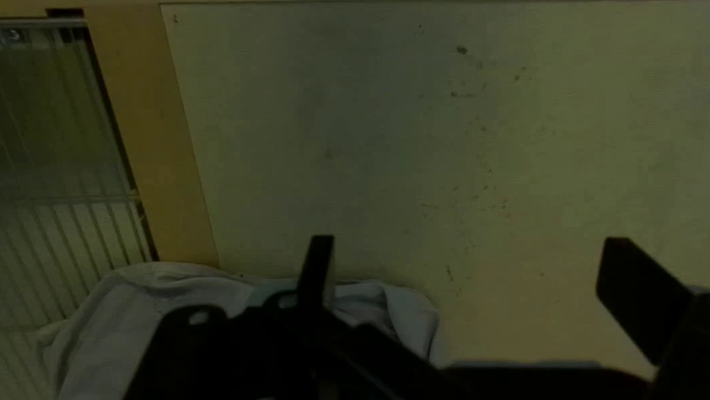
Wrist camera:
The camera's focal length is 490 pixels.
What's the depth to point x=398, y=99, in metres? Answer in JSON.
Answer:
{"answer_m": 0.339}
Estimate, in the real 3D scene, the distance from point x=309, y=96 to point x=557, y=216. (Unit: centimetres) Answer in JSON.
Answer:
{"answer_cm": 22.3}
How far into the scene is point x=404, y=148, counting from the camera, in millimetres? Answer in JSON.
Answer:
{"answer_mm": 360}
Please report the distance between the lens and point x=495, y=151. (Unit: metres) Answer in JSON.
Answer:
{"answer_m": 0.363}
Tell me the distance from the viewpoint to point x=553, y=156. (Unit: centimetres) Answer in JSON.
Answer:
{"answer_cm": 36.7}
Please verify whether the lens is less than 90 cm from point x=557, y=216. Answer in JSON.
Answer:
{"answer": true}
